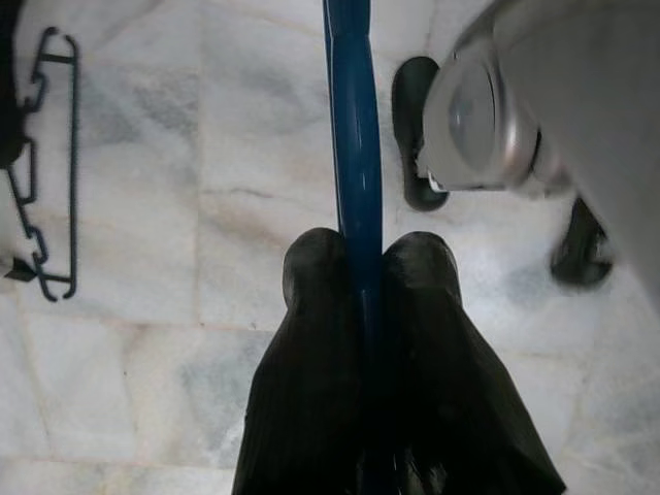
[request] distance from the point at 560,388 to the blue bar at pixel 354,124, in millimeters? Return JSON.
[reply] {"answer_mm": 677}
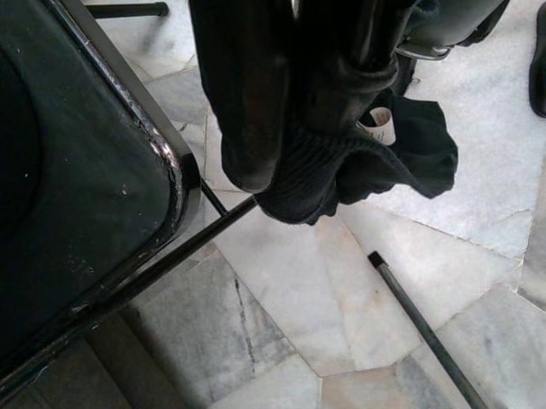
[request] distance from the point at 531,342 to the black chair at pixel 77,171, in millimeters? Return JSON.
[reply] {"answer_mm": 787}
